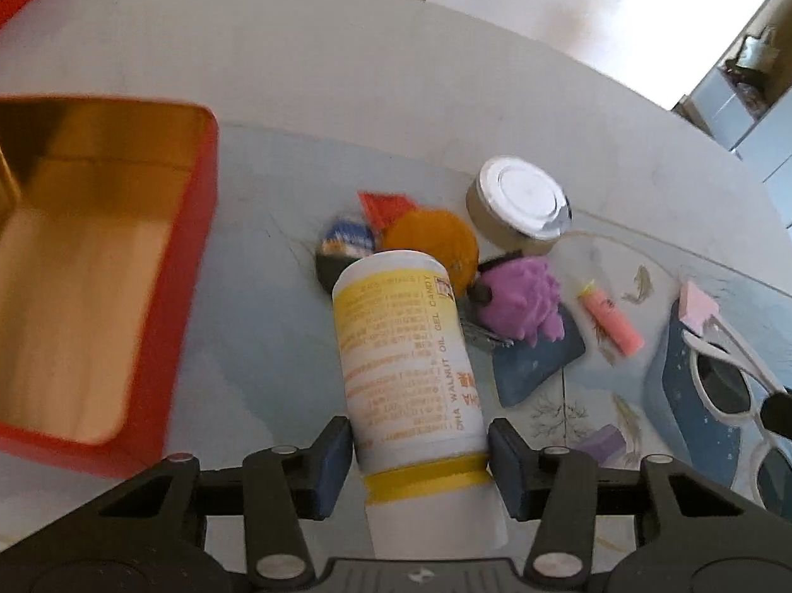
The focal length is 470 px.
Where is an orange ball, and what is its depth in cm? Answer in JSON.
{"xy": [433, 231], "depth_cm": 24.5}
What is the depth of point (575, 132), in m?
0.437
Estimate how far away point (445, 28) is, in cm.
46.1
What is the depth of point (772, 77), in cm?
211.0
